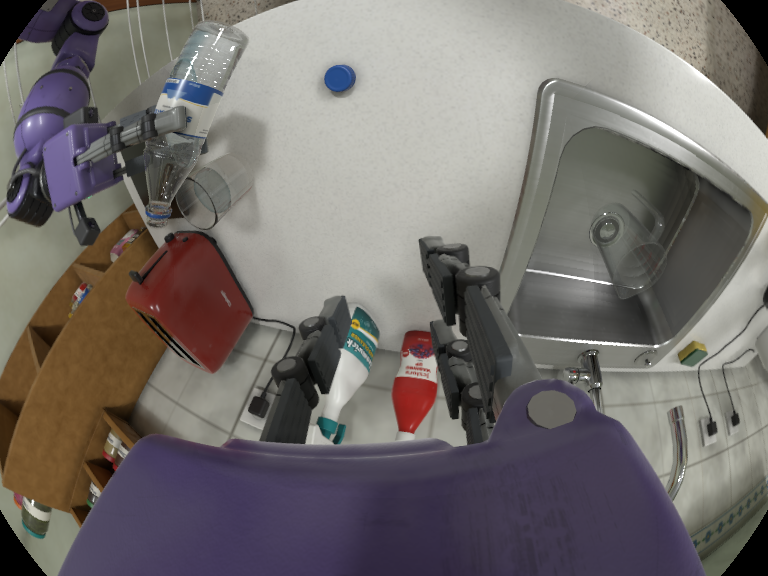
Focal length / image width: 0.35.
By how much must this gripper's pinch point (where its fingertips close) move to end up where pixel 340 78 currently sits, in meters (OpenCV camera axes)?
(-0.045, -0.228, 0.062)

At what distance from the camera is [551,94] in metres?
0.176

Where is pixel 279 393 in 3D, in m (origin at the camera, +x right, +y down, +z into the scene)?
(-0.037, 0.038, 0.086)

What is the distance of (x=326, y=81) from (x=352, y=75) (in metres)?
0.028

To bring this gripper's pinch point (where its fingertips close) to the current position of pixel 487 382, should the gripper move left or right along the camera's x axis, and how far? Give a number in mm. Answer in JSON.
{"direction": "right", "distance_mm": 20}

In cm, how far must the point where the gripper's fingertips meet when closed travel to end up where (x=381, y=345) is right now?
44.2

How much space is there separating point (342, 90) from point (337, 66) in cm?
2.8

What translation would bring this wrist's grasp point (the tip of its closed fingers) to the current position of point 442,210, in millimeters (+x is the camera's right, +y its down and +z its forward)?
(70, -112, 167)

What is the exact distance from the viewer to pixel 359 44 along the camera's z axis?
7.37 inches

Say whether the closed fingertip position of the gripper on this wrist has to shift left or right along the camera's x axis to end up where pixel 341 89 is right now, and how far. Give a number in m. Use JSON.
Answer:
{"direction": "left", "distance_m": 0.045}

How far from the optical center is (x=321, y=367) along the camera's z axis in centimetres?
10.8

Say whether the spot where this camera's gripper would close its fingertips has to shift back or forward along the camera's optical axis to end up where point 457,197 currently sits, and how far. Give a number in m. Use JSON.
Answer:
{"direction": "forward", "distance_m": 0.149}

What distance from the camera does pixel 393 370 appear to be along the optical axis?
549mm

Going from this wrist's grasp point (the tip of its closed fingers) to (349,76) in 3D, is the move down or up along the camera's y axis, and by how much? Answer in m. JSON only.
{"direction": "up", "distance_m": 0.227}

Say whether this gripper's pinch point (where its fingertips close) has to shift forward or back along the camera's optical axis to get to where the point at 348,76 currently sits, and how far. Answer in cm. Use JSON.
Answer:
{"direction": "forward", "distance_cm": 6.0}

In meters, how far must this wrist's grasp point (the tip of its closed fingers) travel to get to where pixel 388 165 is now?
0.211

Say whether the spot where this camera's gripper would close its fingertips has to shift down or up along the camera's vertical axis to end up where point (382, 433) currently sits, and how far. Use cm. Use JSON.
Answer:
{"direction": "down", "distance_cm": 25.8}

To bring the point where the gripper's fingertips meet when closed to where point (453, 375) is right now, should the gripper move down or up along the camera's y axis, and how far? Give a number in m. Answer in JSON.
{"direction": "down", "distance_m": 0.024}

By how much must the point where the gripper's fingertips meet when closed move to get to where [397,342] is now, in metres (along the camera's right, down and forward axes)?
(0.027, 0.097, 0.405)

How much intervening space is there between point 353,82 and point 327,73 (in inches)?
1.14
